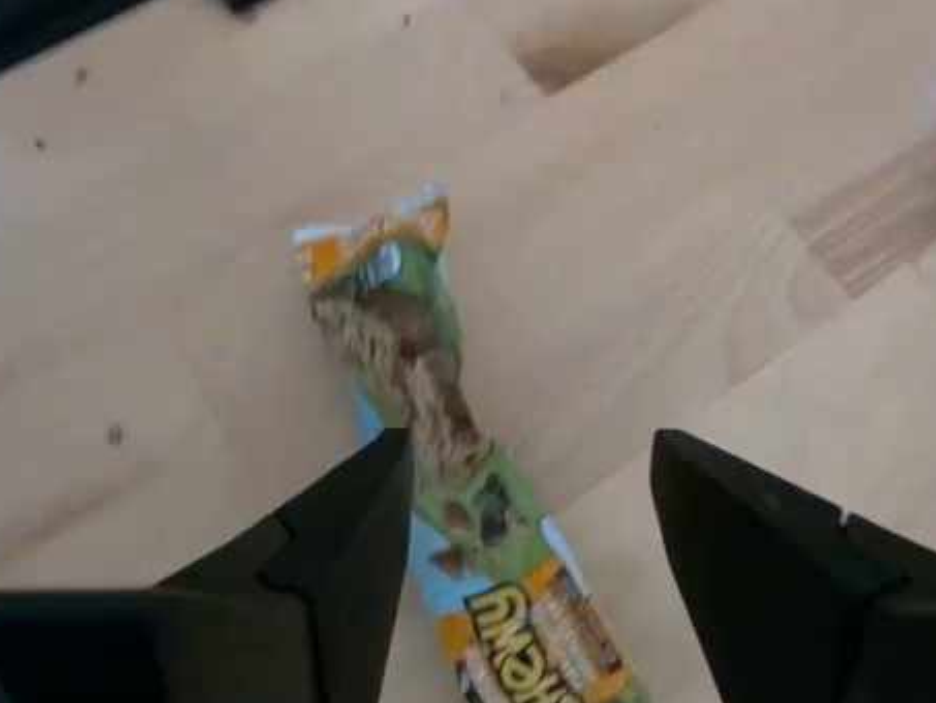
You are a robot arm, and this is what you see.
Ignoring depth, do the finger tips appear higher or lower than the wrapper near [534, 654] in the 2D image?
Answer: higher
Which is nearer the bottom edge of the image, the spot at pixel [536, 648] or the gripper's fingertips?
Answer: the spot at pixel [536, 648]
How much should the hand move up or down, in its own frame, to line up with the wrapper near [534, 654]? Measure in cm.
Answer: 5.3 cm down
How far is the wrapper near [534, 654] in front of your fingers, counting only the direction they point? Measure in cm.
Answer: 1.0 cm
